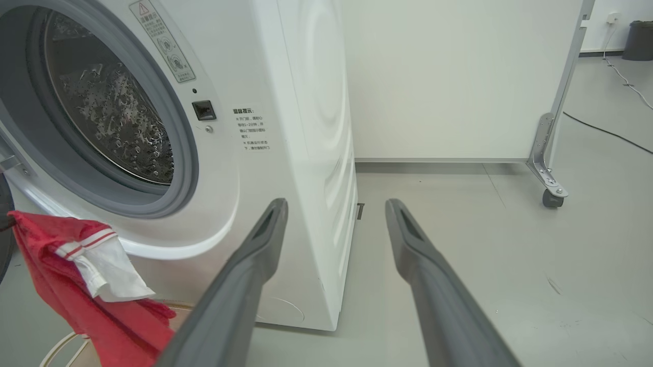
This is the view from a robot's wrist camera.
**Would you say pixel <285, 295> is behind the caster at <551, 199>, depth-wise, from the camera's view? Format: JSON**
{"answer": false}

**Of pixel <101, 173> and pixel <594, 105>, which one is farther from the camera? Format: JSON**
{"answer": "pixel <594, 105>"}

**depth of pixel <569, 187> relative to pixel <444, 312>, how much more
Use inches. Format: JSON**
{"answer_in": 27.6}

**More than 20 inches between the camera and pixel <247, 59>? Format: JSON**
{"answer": false}

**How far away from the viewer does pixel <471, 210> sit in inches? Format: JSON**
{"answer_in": 29.3}

